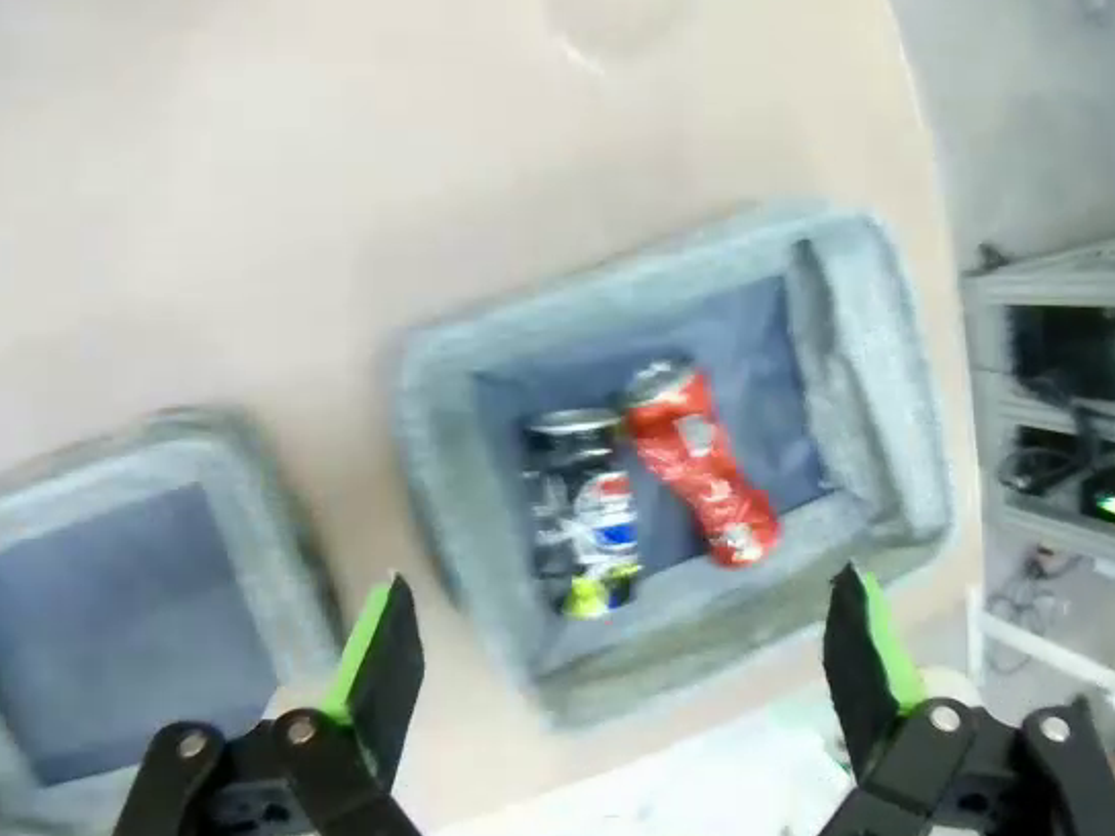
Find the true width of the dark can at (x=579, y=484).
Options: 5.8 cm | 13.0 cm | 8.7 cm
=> 5.8 cm
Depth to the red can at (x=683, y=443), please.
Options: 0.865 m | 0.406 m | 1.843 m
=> 0.406 m
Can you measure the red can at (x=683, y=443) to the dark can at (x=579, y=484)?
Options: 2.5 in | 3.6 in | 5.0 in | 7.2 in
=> 2.5 in
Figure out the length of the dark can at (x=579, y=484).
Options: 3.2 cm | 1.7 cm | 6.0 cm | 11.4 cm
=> 11.4 cm
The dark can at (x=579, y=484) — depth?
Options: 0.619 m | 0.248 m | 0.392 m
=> 0.392 m
